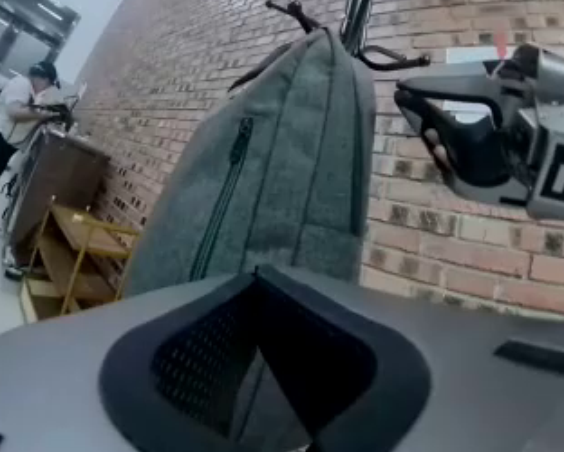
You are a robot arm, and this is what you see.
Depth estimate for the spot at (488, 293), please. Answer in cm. The spot at (488, 293) sits about 55 cm away.
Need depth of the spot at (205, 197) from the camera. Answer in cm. The camera is 23 cm from the spot at (205, 197).
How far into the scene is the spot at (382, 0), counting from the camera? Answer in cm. Estimated at 75 cm.
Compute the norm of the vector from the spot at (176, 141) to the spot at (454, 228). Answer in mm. I'd say 1250 mm.
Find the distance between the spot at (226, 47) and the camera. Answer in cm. Close to 122 cm.
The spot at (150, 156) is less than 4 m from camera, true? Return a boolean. True
